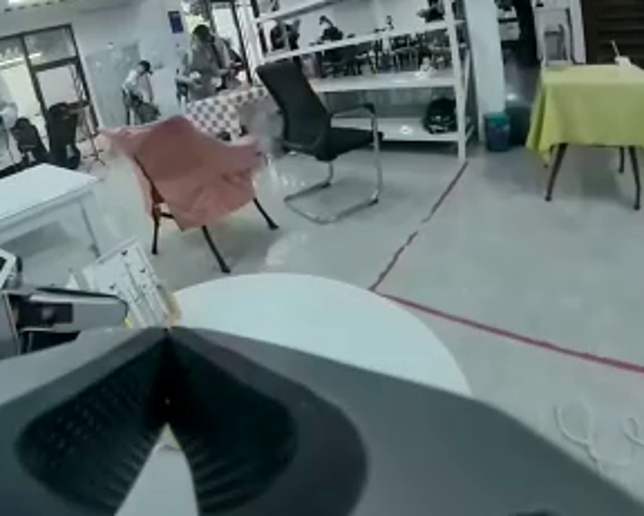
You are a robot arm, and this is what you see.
Pixel [83, 27] is it farther from camera than pixel [278, 231]?

yes

Guess how far pixel [334, 240] is from the lens. In feet, please.

6 feet

Kindly provide the distance between pixel [334, 240] and pixel [166, 5]. In feet, please.

14 feet

How far is pixel [188, 18] located from pixel [278, 231] (feet)?

13 feet

How far away from the viewer does pixel [188, 18] sit (feet)?

13 feet

So how far away from us is pixel [166, 5] in this picture (feet)?

12 feet

